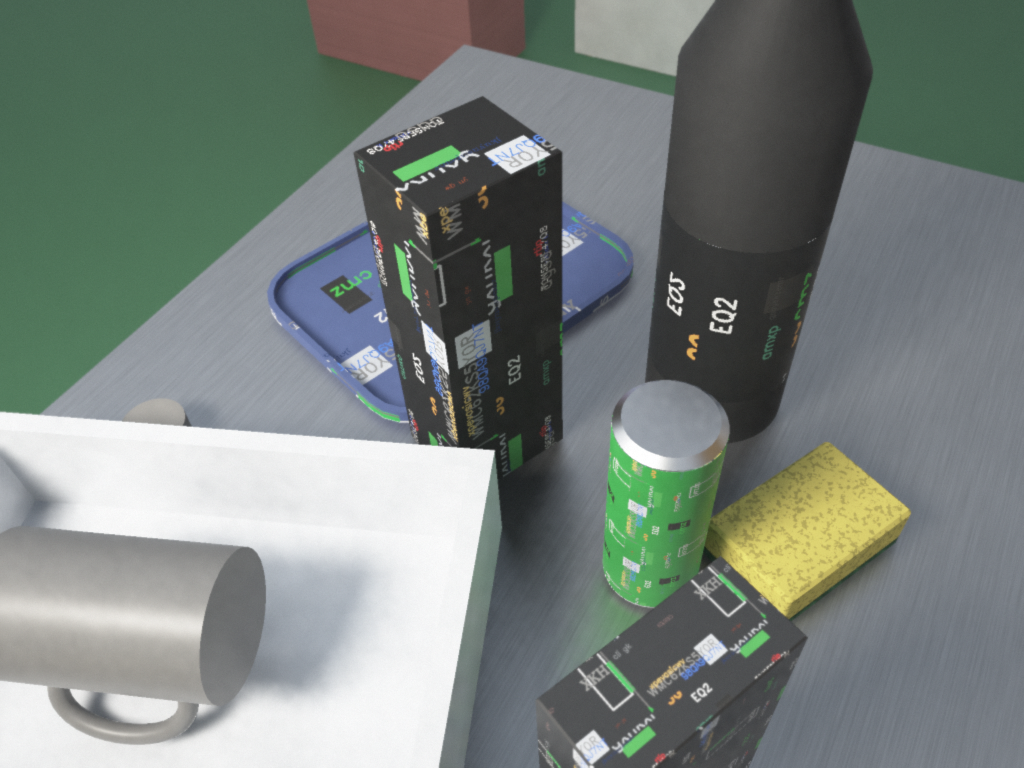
the mug at pixel <128, 623> distance from lens: 39 centimeters.
camera-to-spot at <31, 720> distance: 46 centimeters.
the sponge at pixel <807, 529>–the mug at pixel <128, 623> distance: 34 centimeters.
depth at the can at pixel <661, 487>: 40 centimeters.
